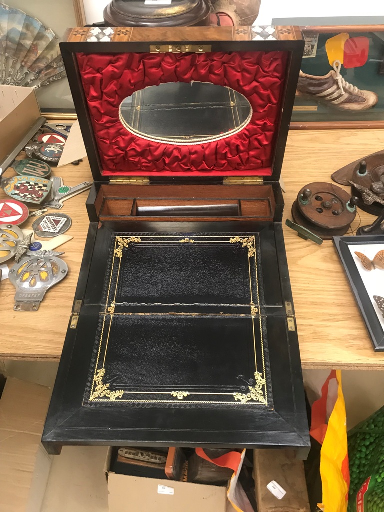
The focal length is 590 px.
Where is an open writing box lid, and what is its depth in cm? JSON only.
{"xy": [173, 69], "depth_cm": 72.1}
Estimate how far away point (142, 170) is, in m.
0.833
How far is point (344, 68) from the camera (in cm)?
93.0
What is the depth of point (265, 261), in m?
0.758
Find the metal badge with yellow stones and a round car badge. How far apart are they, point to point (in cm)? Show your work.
Metal badge with yellow stones: at (36, 279), depth: about 78.4 cm
Round car badge: at (51, 225), depth: about 84.9 cm
Offset in the image plane: about 7.5 cm
Depth offset = 84.9 - 78.4 = 6.5 cm
Straight-line distance = sqrt(offset in the image plane^2 + depth offset^2) = sqrt(7.5^2 + 6.5^2) = 9.9 cm
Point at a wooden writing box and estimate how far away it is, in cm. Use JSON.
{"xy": [181, 242], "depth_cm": 78.3}
